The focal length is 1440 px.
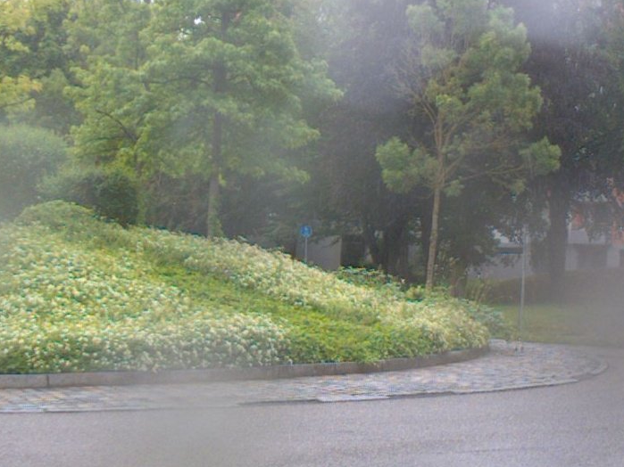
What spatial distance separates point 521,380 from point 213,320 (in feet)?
13.1

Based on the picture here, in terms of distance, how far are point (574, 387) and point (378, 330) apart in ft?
9.62

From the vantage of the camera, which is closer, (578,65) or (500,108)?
(500,108)

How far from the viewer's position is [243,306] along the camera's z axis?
20.0 meters

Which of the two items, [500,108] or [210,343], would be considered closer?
[210,343]

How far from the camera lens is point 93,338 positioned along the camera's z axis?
16.7 meters

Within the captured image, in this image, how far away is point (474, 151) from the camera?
42.7 meters

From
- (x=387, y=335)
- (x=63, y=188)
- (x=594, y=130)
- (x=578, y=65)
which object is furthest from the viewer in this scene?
(x=594, y=130)

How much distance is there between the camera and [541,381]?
60.6 feet

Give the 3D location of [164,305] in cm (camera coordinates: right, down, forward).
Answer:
(-190, 88, 1855)

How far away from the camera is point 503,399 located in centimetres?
1620

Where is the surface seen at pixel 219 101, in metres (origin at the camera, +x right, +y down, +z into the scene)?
(-1.52, -2.07, 23.70)

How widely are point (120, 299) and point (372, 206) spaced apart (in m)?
41.9

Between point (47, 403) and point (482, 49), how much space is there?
28.2 metres

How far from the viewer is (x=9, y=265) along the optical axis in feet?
65.6

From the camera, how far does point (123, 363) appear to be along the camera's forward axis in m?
16.6

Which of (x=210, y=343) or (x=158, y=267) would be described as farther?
(x=158, y=267)

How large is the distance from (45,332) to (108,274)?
3.50m

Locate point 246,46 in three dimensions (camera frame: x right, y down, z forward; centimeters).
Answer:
(-108, -293, 2381)

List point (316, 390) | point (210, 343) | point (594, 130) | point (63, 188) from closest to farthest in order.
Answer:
point (316, 390), point (210, 343), point (63, 188), point (594, 130)

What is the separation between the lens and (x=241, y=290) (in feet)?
68.7

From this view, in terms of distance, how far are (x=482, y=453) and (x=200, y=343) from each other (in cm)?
621

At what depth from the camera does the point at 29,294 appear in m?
18.6
